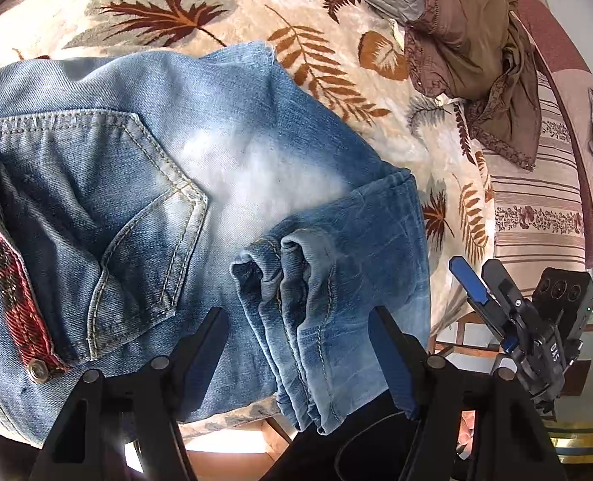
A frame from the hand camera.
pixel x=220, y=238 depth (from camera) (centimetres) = 14.0
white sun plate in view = No
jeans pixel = x=193, y=203
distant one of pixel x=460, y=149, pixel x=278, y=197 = pixel x=460, y=149
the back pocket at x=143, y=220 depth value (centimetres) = 10.5
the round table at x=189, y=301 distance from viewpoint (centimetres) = Can't see any round table
